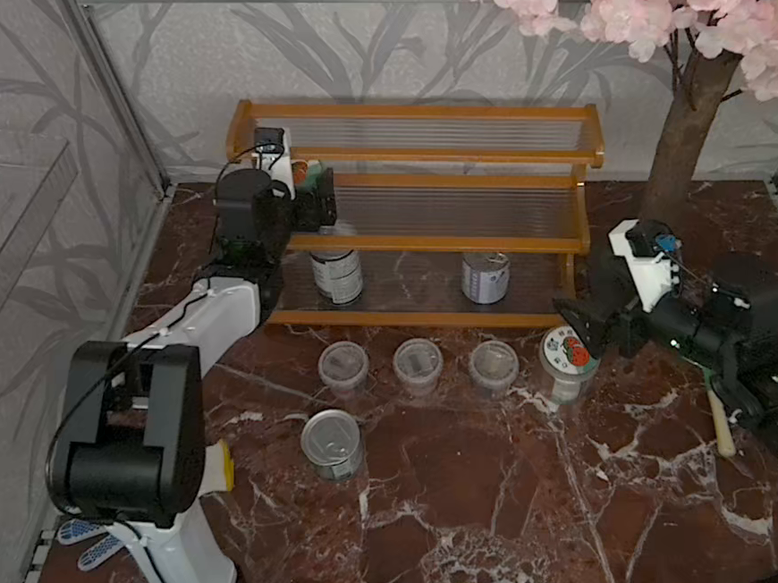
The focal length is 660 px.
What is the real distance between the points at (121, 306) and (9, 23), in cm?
46.9
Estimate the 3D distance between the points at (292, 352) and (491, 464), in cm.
33.8
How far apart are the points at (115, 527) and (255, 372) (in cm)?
46.4
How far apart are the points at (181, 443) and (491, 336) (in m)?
0.60
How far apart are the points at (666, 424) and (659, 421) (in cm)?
1.0
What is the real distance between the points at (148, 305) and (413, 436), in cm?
48.6
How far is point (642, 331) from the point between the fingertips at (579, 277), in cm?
10.6
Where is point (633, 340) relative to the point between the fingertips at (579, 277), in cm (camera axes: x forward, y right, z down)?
-8.0, 4.0, 6.1
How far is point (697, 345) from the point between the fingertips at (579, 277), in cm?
16.2
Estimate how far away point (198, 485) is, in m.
0.53
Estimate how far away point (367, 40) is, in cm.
105.7
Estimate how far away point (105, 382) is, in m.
0.50
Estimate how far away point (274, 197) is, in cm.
83.4
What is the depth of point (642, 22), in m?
0.61
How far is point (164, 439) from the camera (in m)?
0.49
